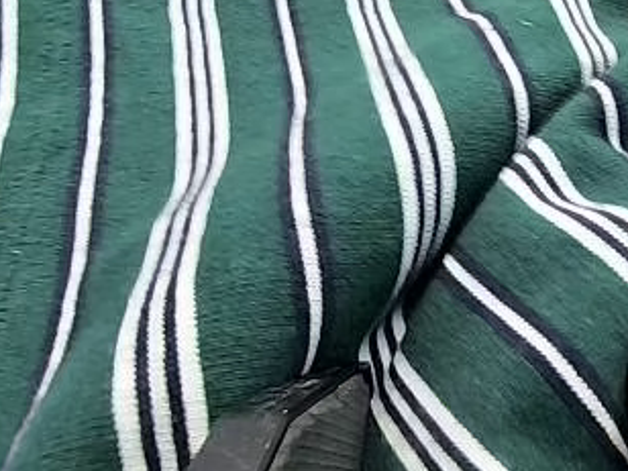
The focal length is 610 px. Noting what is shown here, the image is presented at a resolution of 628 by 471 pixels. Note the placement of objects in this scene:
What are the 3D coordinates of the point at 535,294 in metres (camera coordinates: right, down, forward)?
(0.032, 0.008, 0.087)

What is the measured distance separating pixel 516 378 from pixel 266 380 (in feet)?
0.117

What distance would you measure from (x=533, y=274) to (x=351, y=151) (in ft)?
0.132

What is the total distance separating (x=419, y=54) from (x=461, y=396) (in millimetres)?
72

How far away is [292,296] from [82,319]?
36 millimetres

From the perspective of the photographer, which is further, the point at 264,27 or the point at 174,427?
the point at 264,27

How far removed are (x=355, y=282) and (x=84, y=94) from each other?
75mm

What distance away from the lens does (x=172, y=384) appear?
0.087 meters

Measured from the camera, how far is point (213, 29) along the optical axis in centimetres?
14.5

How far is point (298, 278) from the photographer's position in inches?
3.66

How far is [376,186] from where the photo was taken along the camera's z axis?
106mm

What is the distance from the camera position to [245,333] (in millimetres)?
90

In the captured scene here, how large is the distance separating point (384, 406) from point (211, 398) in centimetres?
2.5

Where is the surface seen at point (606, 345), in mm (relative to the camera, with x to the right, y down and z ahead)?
(41, 15, 80)

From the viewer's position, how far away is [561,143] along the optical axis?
0.106 m

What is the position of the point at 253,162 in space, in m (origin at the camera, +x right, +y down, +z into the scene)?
(-0.010, -0.012, 0.116)

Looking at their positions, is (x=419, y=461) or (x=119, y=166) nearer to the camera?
(x=419, y=461)

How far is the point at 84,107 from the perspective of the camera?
0.139 metres

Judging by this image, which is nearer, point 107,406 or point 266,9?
point 107,406

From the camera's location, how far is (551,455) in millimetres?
77

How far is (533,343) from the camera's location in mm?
82
